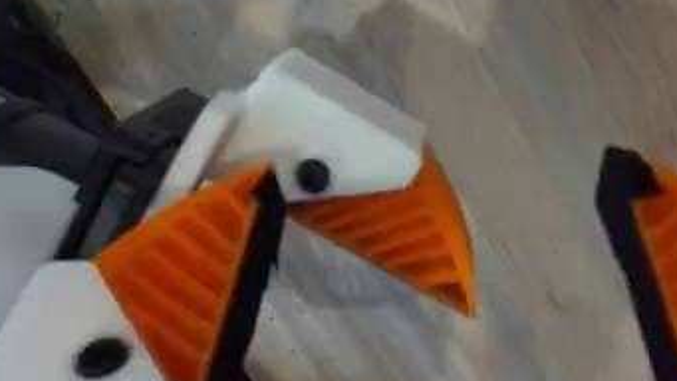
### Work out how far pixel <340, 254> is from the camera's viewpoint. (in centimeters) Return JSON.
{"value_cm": 41.9}

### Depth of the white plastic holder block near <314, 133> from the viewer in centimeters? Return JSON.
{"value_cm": 21.0}

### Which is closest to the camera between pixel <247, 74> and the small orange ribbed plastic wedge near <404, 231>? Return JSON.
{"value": "small orange ribbed plastic wedge near <404, 231>"}

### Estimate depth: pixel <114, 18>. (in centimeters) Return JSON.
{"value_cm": 40.1}

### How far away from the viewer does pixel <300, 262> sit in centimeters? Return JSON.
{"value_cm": 42.6}

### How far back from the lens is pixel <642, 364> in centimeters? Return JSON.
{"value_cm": 40.9}

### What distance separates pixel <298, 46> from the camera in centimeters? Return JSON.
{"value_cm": 38.4}

